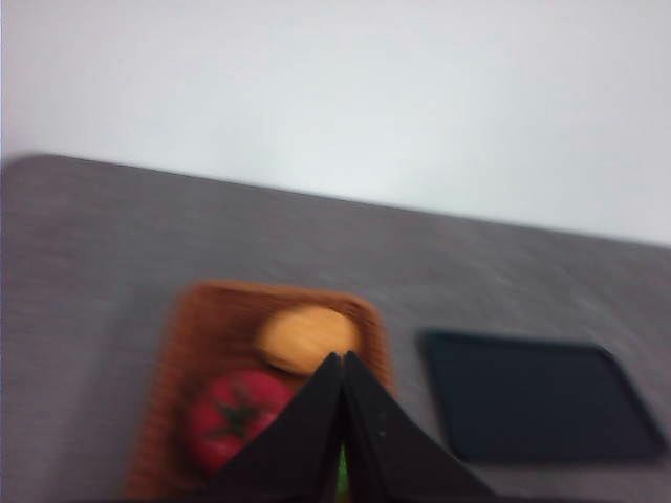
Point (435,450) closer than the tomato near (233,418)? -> Yes
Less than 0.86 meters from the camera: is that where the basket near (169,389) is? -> Yes
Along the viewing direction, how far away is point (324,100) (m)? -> 0.653
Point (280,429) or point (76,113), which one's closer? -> point (280,429)
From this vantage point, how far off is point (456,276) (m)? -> 0.699
